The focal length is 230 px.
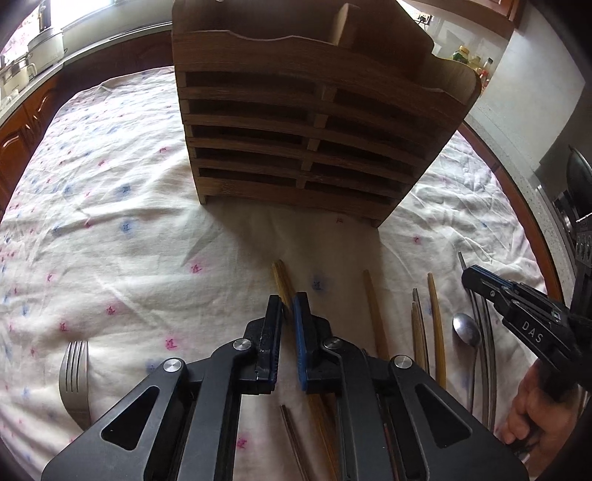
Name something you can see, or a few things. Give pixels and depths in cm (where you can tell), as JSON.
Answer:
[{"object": "wooden chopstick", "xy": [282, 282], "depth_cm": 13.5}, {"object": "wooden utensil rack", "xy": [296, 122], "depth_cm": 10.1}, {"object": "fork", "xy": [74, 374]}, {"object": "tablecloth", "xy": [122, 207], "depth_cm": 14.1}]

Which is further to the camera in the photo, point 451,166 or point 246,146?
point 451,166

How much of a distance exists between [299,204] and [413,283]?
104 mm

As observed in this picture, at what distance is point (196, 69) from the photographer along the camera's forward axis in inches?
2.89

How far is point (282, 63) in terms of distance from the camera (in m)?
0.07

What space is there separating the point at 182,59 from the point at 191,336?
13.9 centimetres

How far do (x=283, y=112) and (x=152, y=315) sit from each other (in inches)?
5.11

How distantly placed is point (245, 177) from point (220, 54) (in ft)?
0.26

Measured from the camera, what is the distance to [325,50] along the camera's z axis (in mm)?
67

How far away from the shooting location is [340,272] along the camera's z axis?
0.14m

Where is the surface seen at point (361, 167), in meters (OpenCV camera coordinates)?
(0.044, -0.044, 0.122)

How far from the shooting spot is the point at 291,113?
9.7 centimetres

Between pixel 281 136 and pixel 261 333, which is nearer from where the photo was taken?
pixel 261 333

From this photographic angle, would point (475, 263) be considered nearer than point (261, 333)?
No

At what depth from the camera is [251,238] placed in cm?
14.7

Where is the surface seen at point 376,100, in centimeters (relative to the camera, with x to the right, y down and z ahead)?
(4.2, -6.6, 8.4)

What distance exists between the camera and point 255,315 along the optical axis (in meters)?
0.12

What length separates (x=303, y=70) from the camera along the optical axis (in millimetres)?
76
